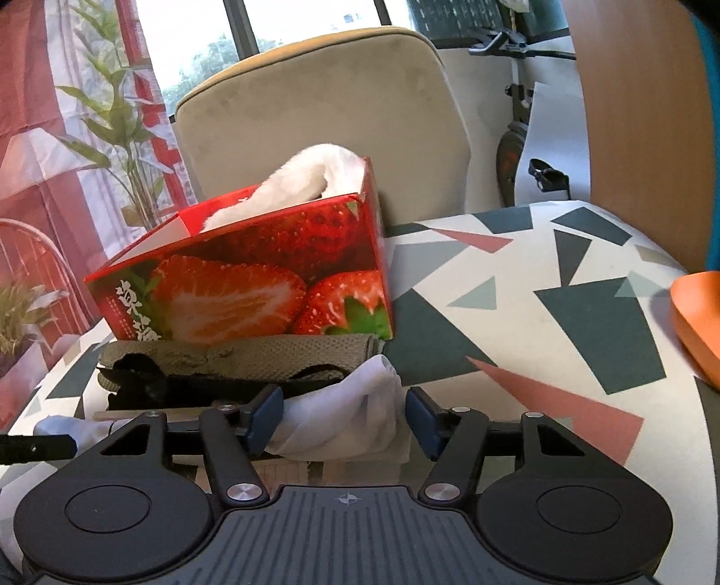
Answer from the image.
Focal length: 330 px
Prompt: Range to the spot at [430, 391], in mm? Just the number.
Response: 229

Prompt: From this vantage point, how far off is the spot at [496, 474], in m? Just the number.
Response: 0.145

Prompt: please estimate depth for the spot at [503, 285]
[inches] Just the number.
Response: 12.3

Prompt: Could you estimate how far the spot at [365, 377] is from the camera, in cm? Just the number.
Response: 13.3

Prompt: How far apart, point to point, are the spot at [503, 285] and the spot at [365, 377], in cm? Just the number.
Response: 24.3

